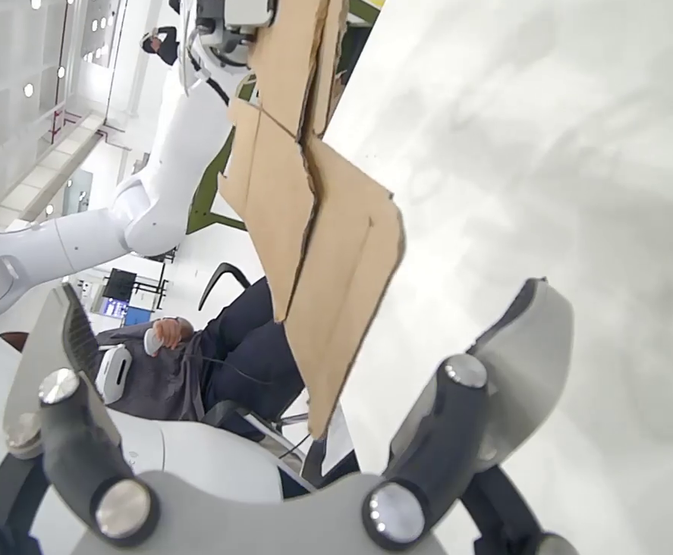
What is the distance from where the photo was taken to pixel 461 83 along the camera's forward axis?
15.62 inches

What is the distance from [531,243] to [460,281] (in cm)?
7.4

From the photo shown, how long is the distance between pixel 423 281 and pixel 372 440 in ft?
0.610

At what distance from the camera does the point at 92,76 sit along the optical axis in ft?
18.026

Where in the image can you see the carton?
(333,241)

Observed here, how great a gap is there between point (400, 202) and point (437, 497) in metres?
0.414

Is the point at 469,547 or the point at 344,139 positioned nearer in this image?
the point at 469,547

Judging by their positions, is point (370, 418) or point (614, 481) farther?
point (370, 418)

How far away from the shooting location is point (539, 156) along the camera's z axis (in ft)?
1.007

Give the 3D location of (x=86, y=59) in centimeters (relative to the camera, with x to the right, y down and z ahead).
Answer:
(-438.1, -386.3, 535.4)

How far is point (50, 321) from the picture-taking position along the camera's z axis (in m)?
0.083

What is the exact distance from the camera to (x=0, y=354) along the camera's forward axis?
34.0 centimetres

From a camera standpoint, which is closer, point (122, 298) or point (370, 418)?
point (370, 418)

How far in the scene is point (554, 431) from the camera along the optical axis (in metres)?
0.258

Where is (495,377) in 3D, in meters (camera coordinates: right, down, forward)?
(0.034, 0.022, 0.084)

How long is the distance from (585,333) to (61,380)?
0.945 feet

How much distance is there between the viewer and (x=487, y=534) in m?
0.084

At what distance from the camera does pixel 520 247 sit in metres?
0.307
